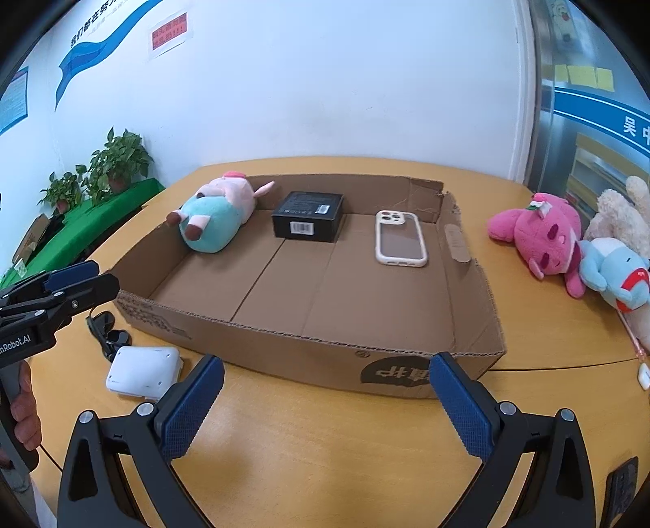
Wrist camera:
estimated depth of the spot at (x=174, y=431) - 6.0 centimetres.
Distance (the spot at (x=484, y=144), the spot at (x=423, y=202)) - 58.1 centimetres.
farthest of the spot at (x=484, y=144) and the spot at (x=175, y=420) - The spot at (x=484, y=144).
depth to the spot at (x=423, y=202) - 41.1 centimetres.
